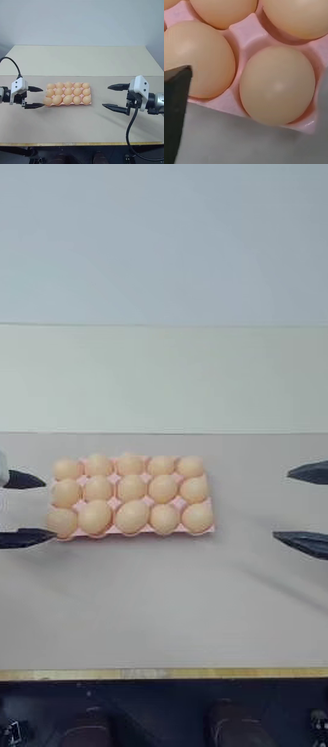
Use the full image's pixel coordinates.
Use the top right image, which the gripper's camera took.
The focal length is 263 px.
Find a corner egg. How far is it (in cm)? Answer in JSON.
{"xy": [277, 85], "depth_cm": 11.4}
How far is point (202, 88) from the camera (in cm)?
12.6
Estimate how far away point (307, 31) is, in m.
0.131
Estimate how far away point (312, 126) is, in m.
0.121
